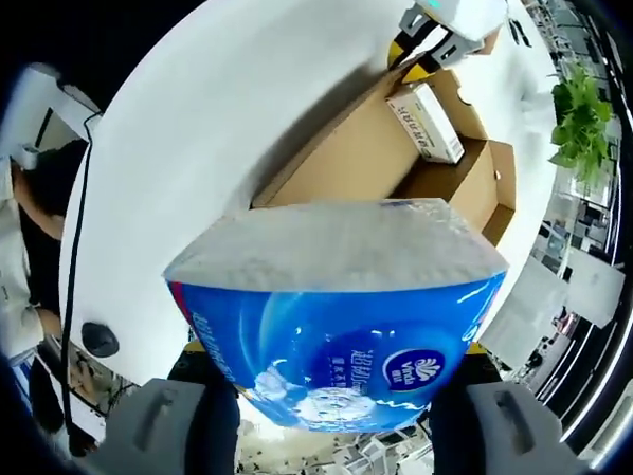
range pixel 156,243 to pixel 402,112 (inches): 14
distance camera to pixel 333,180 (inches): 11
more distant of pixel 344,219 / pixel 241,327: pixel 344,219
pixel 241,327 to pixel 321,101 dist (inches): 11
